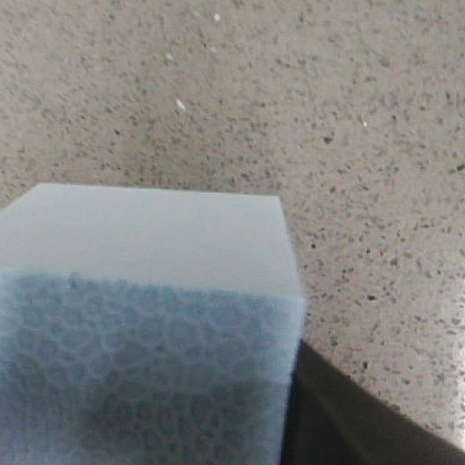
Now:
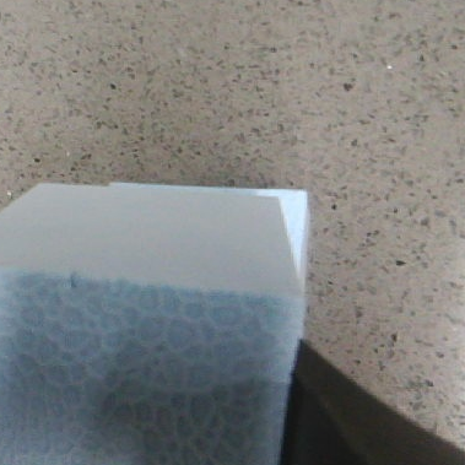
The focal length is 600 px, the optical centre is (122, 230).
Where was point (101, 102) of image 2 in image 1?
[105, 146]
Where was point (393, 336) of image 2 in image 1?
[364, 364]
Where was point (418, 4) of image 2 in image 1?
[392, 70]
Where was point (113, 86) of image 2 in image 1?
[117, 132]
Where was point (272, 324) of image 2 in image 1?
moved
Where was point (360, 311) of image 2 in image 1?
[335, 340]
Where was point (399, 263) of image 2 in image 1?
[370, 298]
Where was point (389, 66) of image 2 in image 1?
[365, 123]
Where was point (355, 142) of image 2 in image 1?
[333, 189]
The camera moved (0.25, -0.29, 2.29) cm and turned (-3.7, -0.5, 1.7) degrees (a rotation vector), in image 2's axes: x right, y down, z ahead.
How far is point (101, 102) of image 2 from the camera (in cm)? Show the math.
Same point in image 1: (105, 146)
Lens distortion: small
Without the rotation = (105, 146) rotated by (3.7, 0.5, -1.7) degrees = (107, 107)
Shift in x = 107 − 101 = 6 px, too small to triangulate
Estimated depth ≈ 25.8 cm
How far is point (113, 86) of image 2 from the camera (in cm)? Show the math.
Same point in image 1: (117, 132)
Lens distortion: small
Without the rotation = (117, 132) rotated by (3.7, 0.5, -1.7) degrees = (119, 92)
Shift in x = 119 − 113 = 6 px, too small to triangulate
Estimated depth ≈ 25.7 cm
